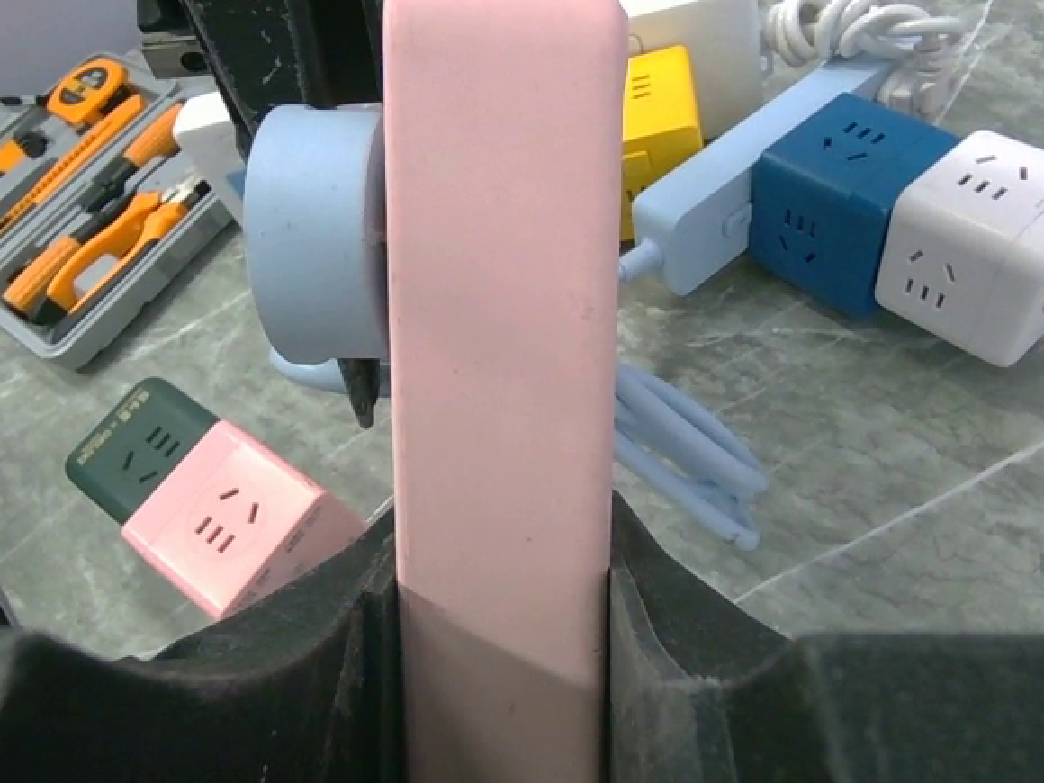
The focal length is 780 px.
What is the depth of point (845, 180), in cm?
29.8
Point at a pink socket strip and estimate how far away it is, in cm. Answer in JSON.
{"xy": [503, 51], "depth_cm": 8.6}
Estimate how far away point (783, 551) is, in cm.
29.5
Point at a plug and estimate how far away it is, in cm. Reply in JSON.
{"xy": [1007, 216], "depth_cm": 26.3}
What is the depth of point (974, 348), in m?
0.292
